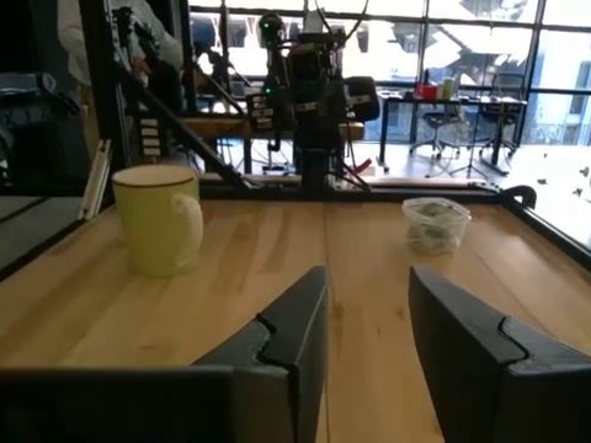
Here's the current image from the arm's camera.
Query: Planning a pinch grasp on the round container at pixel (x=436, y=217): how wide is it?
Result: 0.079 meters
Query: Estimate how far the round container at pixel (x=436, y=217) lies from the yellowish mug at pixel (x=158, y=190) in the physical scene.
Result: 0.353 meters
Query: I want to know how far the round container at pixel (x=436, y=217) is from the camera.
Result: 0.555 meters
